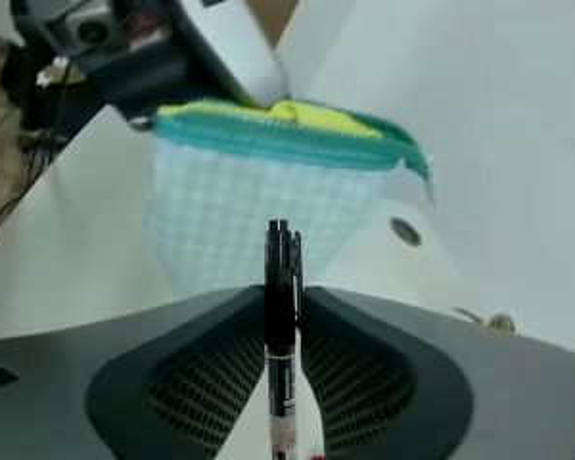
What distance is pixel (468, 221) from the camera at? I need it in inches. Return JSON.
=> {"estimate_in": 22}
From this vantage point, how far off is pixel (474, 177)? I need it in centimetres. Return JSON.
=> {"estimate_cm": 54}
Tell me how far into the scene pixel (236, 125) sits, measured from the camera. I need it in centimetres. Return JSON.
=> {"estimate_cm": 12}
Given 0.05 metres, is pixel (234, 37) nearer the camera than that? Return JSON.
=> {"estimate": false}
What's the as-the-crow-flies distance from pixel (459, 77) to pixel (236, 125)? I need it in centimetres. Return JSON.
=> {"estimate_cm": 67}
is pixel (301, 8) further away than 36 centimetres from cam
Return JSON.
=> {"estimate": true}
